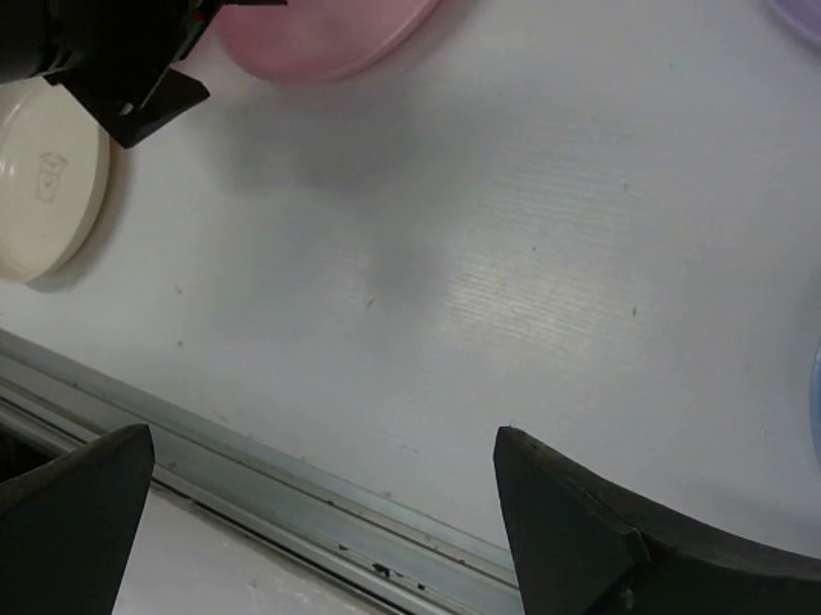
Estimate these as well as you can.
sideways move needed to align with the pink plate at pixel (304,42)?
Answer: left by 2.3 cm
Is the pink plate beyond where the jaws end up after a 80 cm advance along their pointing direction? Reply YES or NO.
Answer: NO
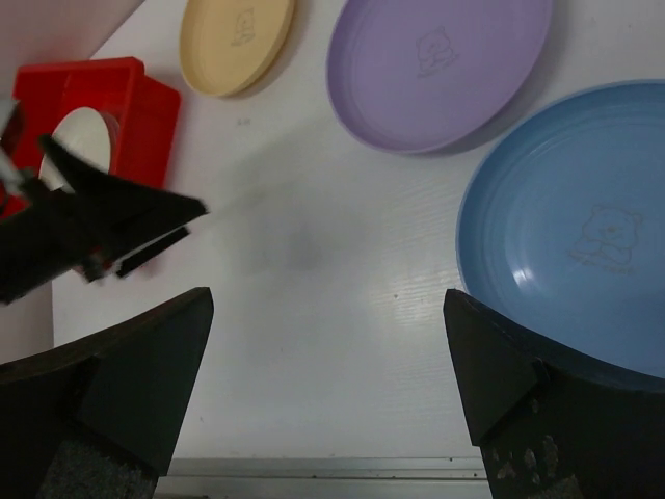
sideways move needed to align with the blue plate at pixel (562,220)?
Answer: right by 16.2 cm
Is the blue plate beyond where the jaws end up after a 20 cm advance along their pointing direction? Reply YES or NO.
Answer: NO
